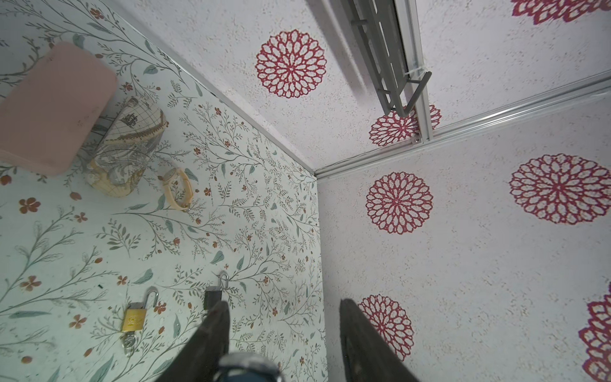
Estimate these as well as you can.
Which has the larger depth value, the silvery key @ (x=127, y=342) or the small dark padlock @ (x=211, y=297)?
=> It's the small dark padlock.
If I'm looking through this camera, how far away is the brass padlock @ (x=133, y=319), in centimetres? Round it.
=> Depth: 29 cm.
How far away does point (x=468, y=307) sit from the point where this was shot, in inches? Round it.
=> Maybe 22 in.
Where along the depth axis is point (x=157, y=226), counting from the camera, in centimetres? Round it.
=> Around 35 cm.
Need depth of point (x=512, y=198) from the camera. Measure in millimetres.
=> Roughly 563 mm.
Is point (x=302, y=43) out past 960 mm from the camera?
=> nope
